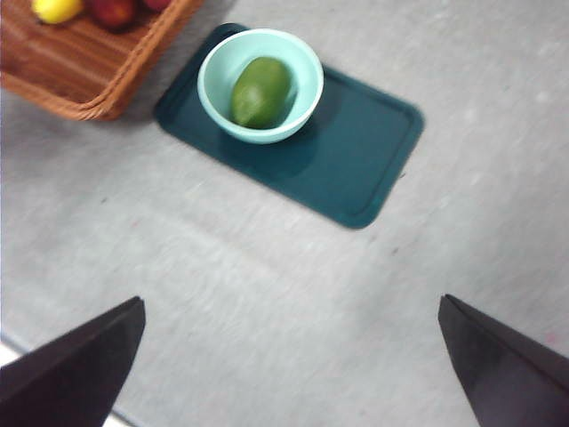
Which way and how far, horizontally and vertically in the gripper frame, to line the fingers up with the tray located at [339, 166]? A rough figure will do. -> right 51 millimeters, down 38 millimeters
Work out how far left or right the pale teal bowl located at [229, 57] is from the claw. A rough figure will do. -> left 65 millimeters
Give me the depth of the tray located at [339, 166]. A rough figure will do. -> 432 millimeters
